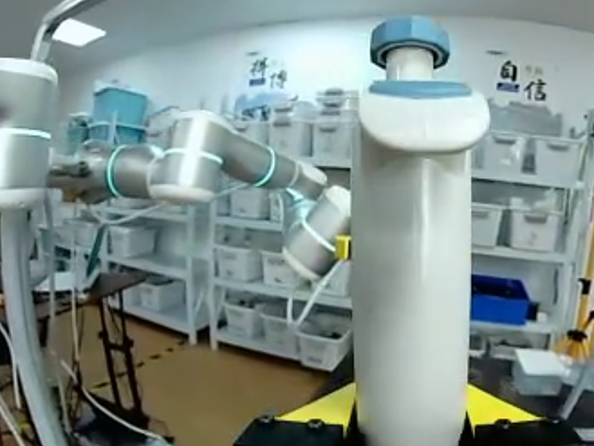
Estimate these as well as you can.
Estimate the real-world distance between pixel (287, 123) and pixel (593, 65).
221.1 centimetres
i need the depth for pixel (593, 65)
195.8 centimetres
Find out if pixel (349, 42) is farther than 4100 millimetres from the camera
No
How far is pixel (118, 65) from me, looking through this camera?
395.2 centimetres
